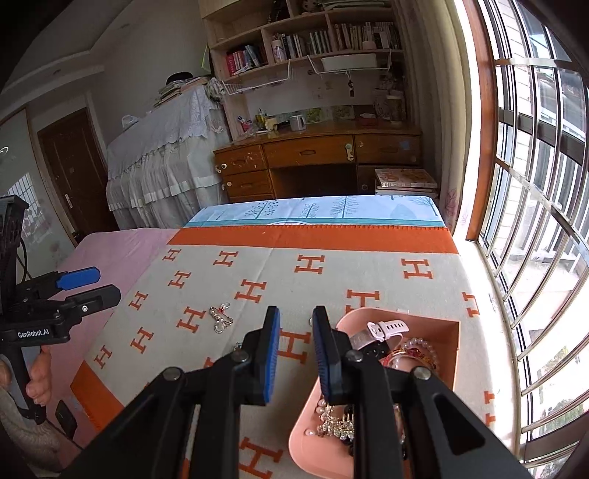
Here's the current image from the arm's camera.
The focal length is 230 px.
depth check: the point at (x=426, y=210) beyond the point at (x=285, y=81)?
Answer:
No
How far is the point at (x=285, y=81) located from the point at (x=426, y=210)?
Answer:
Roughly 146.5 cm.
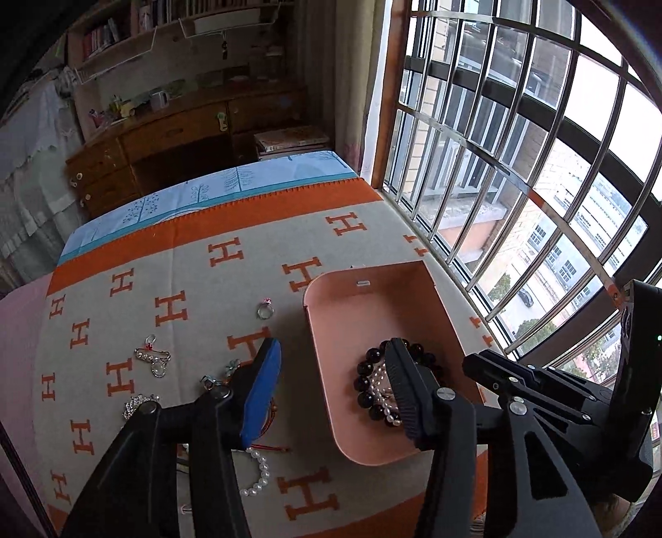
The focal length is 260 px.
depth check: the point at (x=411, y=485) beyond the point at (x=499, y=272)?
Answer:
No
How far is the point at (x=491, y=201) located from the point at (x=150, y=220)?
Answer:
Roughly 79.5 cm.
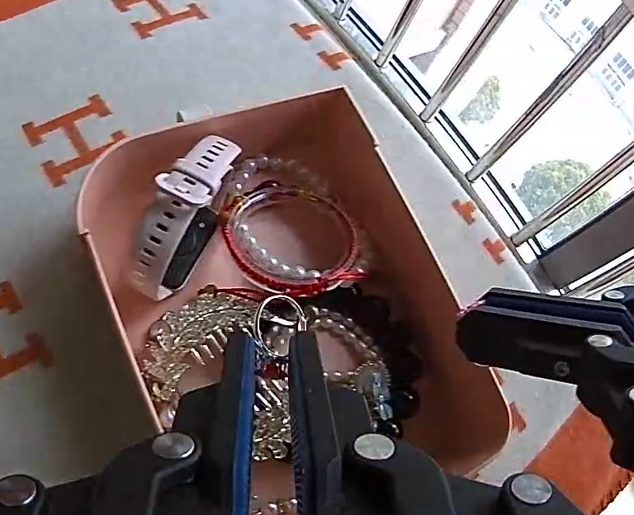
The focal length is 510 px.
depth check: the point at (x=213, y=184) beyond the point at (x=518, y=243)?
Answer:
No
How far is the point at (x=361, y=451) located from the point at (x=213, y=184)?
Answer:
Roughly 12.6 cm.
